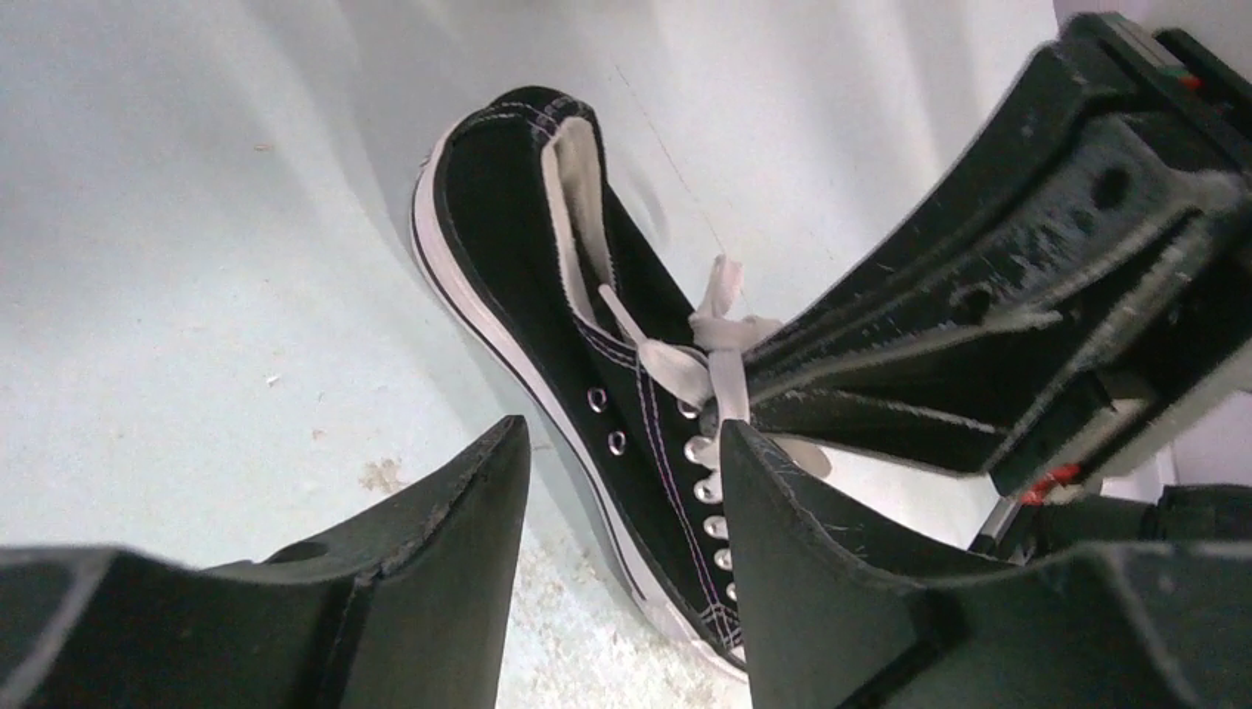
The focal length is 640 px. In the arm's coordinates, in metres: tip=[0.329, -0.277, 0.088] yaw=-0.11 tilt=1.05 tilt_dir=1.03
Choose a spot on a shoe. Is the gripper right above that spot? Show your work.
Shoe: pixel (536, 259)
Going straight down, the gripper lands at: (479, 413)
Offset right in the picture ~ -0.001 m
Offset up in the picture ~ 0.046 m
Picture right, in the arm's axes = (cos(yaw), sin(yaw)) = (cos(-0.11), sin(-0.11)) = (0.994, -0.110)
Picture up, in the arm's axes = (-sin(yaw), cos(yaw)) = (0.110, 0.994)
Move = offset right * picture right + offset up * picture up = -0.001 * (0.994, -0.110) + 0.046 * (0.110, 0.994) = (0.004, 0.046) m
New position = tip + move = (0.329, -0.277) + (0.004, 0.046) = (0.333, -0.231) m
Distance to move = sqrt(0.004**2 + 0.046**2) = 0.046 m
Lined up (within 0.02 m)? 0.046 >= 0.02, so no
